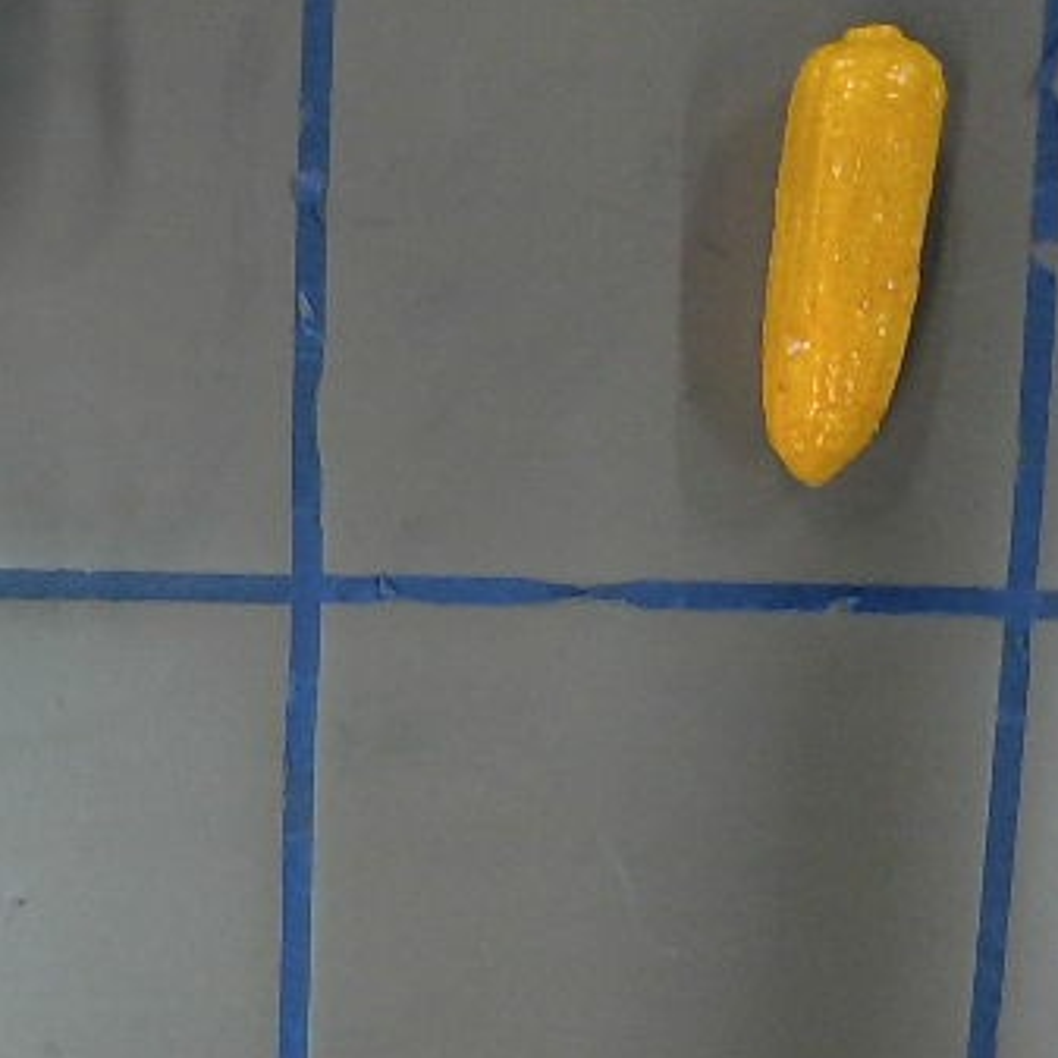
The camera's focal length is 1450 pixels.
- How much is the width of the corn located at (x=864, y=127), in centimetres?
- 4.3 centimetres
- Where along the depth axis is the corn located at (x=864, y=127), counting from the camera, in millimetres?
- The corn located at (x=864, y=127) sits about 426 millimetres away.
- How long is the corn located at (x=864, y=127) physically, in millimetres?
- around 138 millimetres
